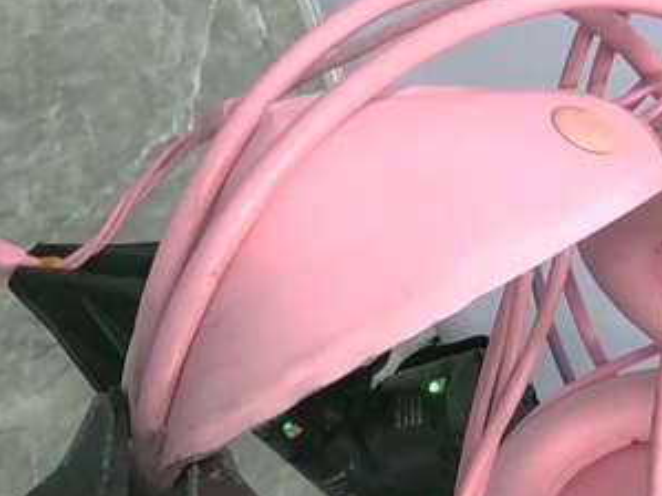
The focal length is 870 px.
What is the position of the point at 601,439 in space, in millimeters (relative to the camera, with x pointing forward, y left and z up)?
(217, -64, -46)

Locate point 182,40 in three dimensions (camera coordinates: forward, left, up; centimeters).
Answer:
(70.0, 12.0, 16.6)

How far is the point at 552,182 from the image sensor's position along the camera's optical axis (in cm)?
13.3

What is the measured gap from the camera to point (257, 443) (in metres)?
0.651

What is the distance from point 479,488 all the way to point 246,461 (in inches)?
17.38

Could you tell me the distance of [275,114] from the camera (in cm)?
13.7

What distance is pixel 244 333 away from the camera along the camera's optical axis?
11.9cm

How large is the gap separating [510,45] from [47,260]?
527 mm

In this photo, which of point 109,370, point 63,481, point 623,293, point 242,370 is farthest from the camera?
point 109,370

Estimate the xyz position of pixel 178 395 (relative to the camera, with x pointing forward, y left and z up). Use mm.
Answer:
(119, 21, -21)

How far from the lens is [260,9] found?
0.778m

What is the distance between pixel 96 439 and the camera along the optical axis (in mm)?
110

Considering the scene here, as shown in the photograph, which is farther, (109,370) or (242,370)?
(109,370)

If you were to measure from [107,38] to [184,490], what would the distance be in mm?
595

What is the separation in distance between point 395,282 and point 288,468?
1.886ft

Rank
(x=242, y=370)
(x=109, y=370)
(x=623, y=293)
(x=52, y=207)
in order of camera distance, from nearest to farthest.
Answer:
1. (x=242, y=370)
2. (x=623, y=293)
3. (x=109, y=370)
4. (x=52, y=207)

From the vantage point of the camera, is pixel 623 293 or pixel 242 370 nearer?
pixel 242 370

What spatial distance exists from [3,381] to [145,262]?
181 millimetres

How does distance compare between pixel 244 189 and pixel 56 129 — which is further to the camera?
pixel 56 129

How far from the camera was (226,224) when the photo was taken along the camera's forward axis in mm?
124

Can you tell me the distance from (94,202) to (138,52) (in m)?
0.135

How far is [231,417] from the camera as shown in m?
0.115

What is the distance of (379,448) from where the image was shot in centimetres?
38.3
